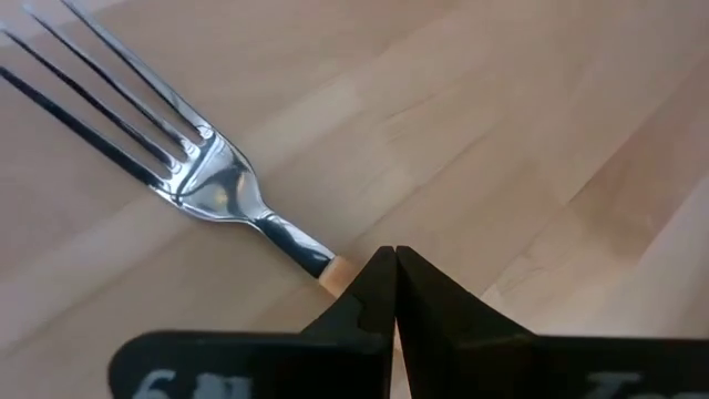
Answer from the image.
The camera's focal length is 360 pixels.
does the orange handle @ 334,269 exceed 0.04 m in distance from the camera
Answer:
yes
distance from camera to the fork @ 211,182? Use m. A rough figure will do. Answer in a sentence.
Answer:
Looking through the camera, the fork @ 211,182 is about 0.09 m away.
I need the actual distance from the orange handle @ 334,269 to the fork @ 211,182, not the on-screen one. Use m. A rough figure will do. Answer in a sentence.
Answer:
A straight line from the orange handle @ 334,269 to the fork @ 211,182 would be 0.04 m long.
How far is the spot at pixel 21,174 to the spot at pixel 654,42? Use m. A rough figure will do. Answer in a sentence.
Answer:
The spot at pixel 21,174 and the spot at pixel 654,42 sit about 0.23 m from each other.
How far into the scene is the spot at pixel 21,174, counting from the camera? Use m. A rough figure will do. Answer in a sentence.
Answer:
In this image, the depth of the spot at pixel 21,174 is roughly 0.08 m.
